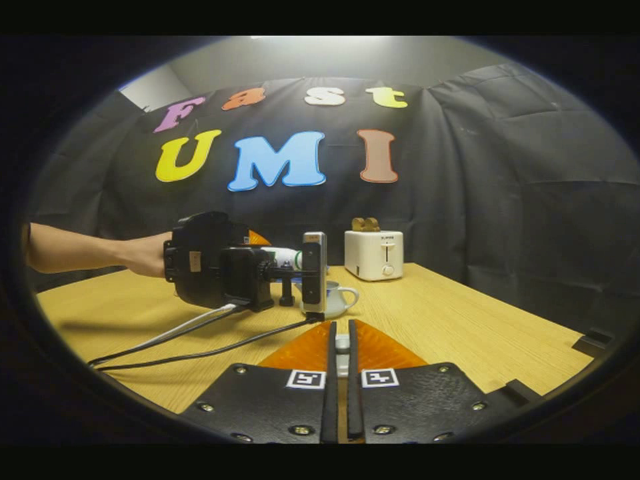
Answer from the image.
<question>What is the Euclidean distance between the surface at x=350, y=157 and the surface at x=383, y=217? In cm, please.</question>
<answer>28.8</answer>
<question>Is the surface at x=310, y=347 nearer the camera than the surface at x=186, y=178, or is it the reverse?</question>
<answer>surface at x=310, y=347</answer>
<question>Please report the distance between the lens and the surface at x=327, y=123. In cm, please.</question>
<answer>68.0</answer>
<question>Looking from the camera, how much further away is the surface at x=383, y=217 than the surface at x=293, y=375? In cm, please.</question>
<answer>66.9</answer>
<question>For the log: distance between the surface at x=186, y=178 and the surface at x=293, y=375? In cm, please.</question>
<answer>89.7</answer>
<question>Can you tell how far the surface at x=350, y=157 is from the camera? In cm, please.</question>
<answer>70.0</answer>
<question>Report the depth value at the surface at x=351, y=189. In cm, please.</question>
<answer>71.2</answer>
<question>Could you work out the distance between the surface at x=310, y=347 and the surface at x=327, y=123? In cm, please.</question>
<answer>84.7</answer>
